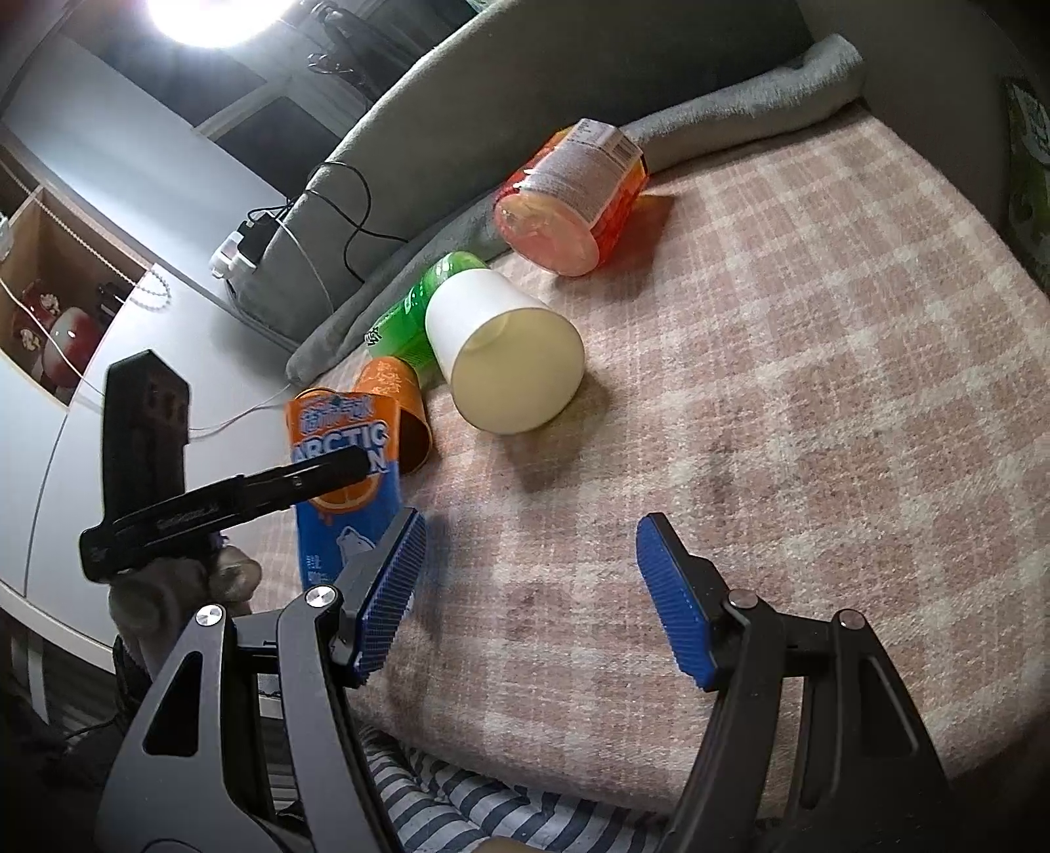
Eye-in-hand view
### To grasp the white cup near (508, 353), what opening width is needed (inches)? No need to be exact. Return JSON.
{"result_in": 3}

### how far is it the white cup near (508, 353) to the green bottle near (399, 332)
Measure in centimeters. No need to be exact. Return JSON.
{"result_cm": 16}

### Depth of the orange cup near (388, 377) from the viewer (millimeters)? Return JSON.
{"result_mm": 290}

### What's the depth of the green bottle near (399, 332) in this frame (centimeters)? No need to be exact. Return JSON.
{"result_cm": 31}

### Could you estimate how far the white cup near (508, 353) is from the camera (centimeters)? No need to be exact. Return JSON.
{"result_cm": 19}

